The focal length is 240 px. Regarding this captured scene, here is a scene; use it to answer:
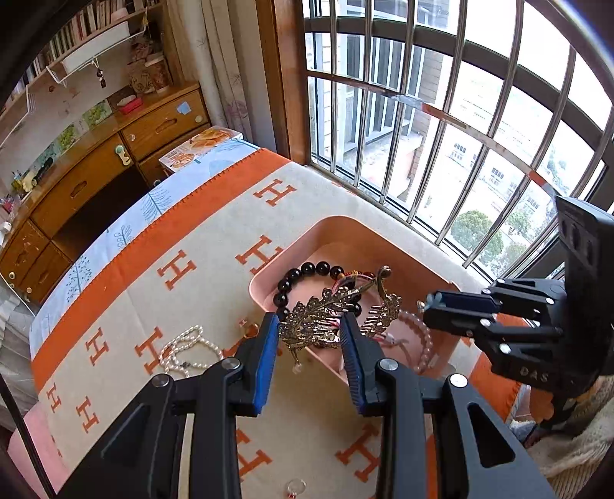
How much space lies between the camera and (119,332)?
22.4 cm

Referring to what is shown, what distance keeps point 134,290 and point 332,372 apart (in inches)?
10.68

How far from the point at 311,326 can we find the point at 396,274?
5.58 inches

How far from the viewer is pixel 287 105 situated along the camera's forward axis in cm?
66.8

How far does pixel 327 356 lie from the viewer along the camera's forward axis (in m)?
0.206

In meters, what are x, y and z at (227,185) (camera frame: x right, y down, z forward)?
(-0.124, -0.118, 0.347)

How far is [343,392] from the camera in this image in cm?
19.0

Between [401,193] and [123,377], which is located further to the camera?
[401,193]

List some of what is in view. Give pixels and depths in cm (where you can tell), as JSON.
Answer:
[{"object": "small ring", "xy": [296, 486]}, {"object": "pink tray", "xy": [338, 234], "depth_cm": 26.0}, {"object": "pearl necklace", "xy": [186, 344]}, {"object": "barred window", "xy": [441, 114]}, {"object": "silver leaf hair comb", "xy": [326, 311], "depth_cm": 13.0}, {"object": "orange-and-cream H-pattern blanket", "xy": [200, 245], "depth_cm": 28.6}]

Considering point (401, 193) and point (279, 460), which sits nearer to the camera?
point (279, 460)

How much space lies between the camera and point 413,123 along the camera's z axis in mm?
485

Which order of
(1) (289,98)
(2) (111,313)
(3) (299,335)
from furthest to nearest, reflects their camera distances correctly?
(1) (289,98) > (2) (111,313) > (3) (299,335)

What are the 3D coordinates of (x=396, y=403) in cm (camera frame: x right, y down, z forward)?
(2.7, 4.2, 5.7)

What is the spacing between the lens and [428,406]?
63 mm

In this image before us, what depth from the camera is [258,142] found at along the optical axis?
93.9cm

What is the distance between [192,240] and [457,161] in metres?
0.583

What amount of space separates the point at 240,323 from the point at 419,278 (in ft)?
0.612

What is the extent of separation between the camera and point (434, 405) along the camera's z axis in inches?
2.45
